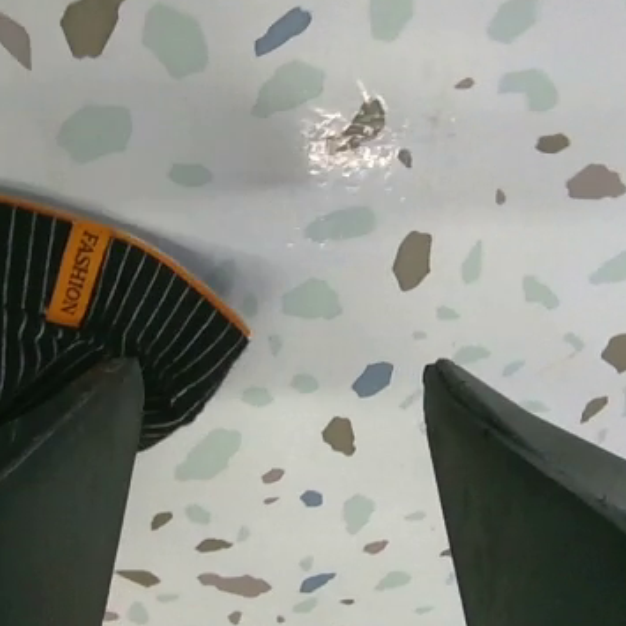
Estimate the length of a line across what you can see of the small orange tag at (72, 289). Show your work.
Real span ≈ 3.0 cm
Opposite edges: (62, 325), (93, 224)
Apparent span = √((93 − 62)² + (325 − 224)²) = 106 px
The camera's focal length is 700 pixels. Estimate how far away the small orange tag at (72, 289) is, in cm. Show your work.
Distance = focal length × real span ÷ apparent span = 700 × 3.0 ÷ 106 = 19.8 cm
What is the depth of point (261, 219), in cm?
19.9
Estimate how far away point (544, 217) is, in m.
0.217
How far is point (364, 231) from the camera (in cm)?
20.7
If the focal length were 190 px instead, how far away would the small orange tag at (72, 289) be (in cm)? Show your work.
Distance = focal length × real span ÷ apparent span = 190 × 3.0 ÷ 106 = 5.4 cm
